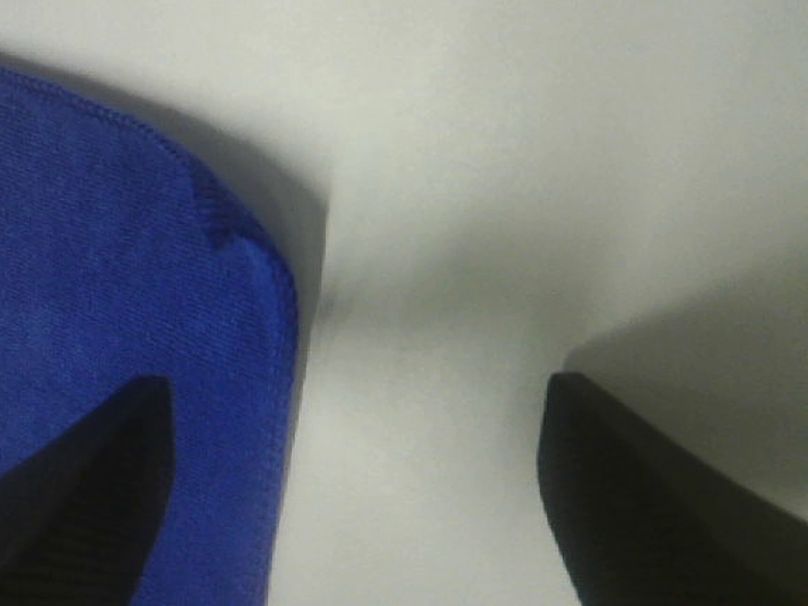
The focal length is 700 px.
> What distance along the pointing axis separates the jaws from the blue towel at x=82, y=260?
64 millimeters.
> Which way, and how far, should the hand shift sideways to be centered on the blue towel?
Left: 67 millimeters.
